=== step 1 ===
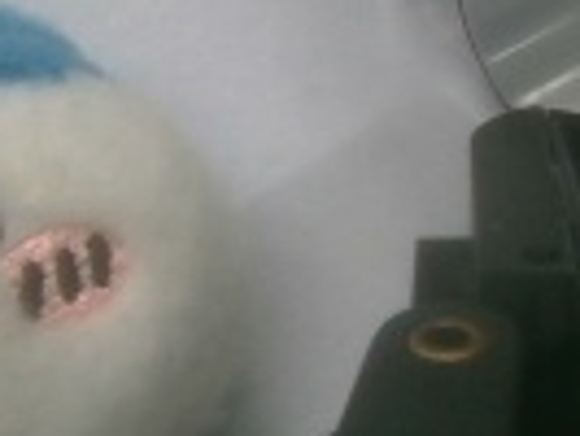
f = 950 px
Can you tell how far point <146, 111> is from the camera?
around 91 millimeters
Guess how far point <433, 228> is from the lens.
around 114 millimeters
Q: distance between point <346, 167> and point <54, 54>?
around 38 millimeters
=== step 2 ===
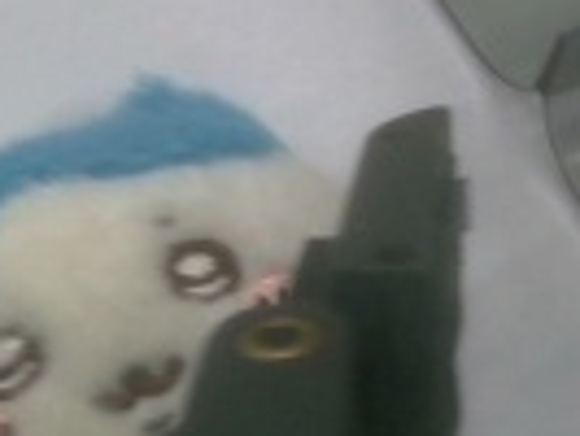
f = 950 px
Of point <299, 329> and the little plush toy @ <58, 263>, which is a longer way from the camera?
the little plush toy @ <58, 263>
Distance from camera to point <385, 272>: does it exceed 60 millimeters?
yes
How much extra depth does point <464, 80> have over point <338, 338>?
around 81 millimeters
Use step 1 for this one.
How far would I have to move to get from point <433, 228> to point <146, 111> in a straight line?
around 40 millimeters
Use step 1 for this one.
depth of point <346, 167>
around 117 millimeters
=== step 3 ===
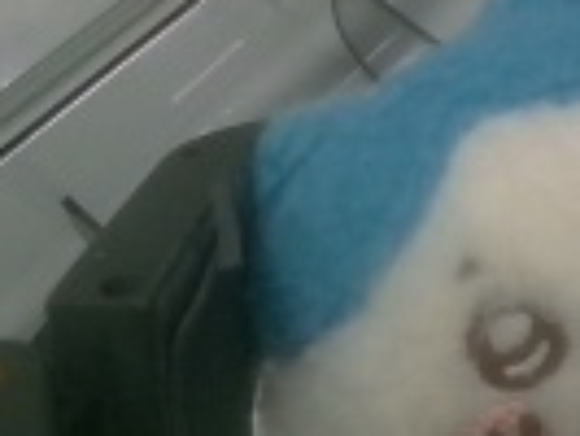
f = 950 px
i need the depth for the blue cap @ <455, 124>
around 72 millimeters
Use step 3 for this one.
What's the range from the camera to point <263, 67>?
around 180 millimeters
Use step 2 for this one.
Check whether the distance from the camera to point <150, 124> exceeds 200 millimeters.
no
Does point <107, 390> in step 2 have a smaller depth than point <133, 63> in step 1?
yes
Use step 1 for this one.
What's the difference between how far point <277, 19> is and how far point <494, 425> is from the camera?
around 64 millimeters
